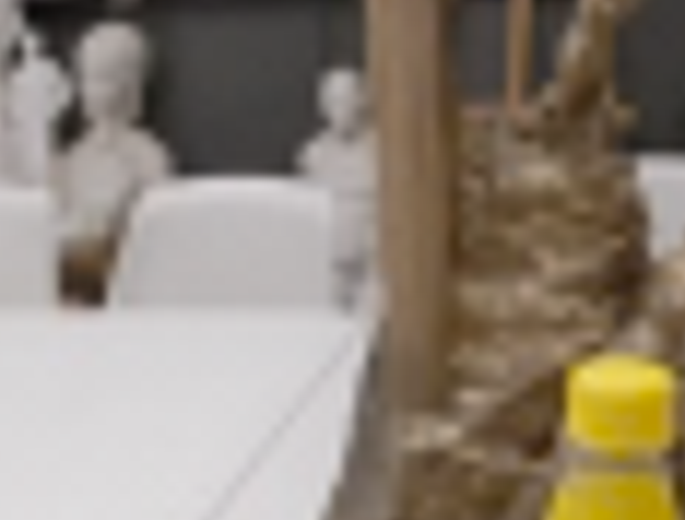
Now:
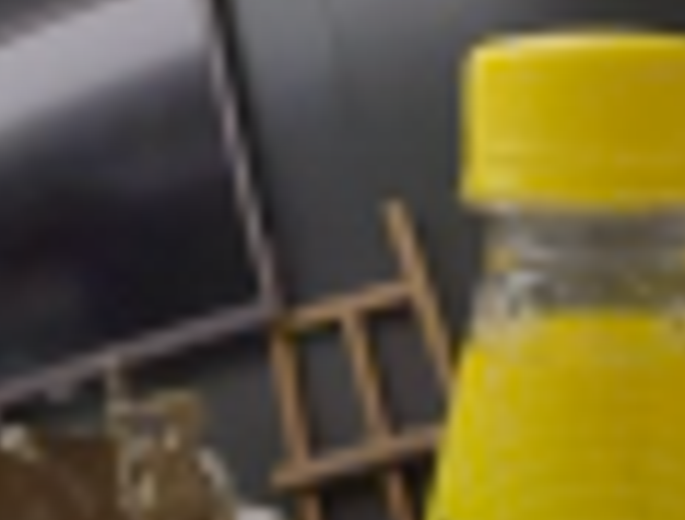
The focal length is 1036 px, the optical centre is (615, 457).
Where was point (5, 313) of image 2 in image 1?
out of view
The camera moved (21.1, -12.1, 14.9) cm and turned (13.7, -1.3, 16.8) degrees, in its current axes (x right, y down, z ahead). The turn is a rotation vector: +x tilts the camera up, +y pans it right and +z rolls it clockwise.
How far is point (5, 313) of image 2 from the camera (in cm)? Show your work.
Match in image 1: out of view, so can't triangulate
Estimated depth: about 217.2 cm
